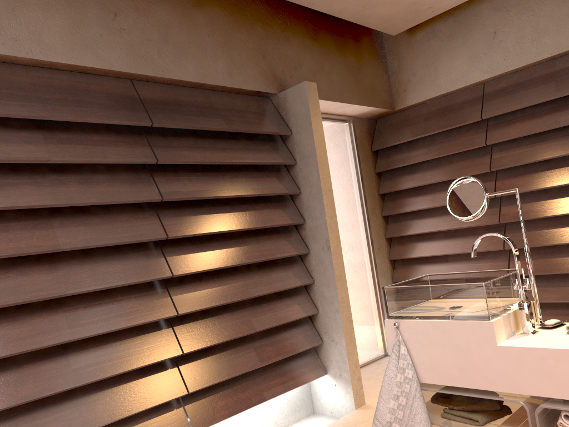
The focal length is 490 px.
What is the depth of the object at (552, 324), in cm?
174.1
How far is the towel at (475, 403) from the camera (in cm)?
185.1
